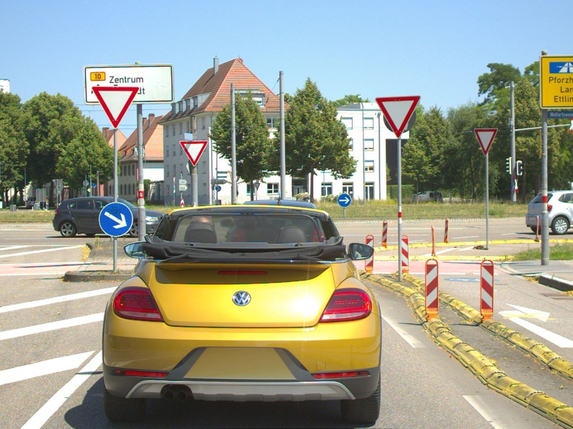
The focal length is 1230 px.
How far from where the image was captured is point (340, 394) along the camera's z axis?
23.7ft

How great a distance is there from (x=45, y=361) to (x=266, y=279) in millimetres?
4264

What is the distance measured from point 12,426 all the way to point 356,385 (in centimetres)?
235

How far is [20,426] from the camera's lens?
26.2ft

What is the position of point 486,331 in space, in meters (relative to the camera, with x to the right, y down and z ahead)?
(2.28, 1.33, 14.01)

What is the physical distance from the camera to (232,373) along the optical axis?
716cm

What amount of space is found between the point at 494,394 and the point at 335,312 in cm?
254

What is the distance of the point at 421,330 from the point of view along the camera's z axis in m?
14.0

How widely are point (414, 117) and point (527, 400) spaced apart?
506 inches

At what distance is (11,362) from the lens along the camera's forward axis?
36.6ft

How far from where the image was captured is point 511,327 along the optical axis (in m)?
13.6

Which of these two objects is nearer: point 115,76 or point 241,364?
point 241,364

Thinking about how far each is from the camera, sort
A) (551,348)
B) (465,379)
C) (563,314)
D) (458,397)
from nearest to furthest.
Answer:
1. (458,397)
2. (465,379)
3. (551,348)
4. (563,314)

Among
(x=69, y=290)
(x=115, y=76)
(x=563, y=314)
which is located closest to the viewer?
(x=563, y=314)

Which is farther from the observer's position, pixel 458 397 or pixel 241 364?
pixel 458 397

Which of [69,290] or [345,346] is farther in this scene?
[69,290]

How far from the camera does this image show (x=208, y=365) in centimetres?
722

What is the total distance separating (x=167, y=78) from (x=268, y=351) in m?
18.9

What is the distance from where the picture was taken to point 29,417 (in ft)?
27.6

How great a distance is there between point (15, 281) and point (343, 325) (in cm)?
1508

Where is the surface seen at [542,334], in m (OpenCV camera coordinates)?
(2.86, 1.33, 13.72)

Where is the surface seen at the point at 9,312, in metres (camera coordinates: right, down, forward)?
(-3.64, 1.28, 16.15)

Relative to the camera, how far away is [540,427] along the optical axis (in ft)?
27.0
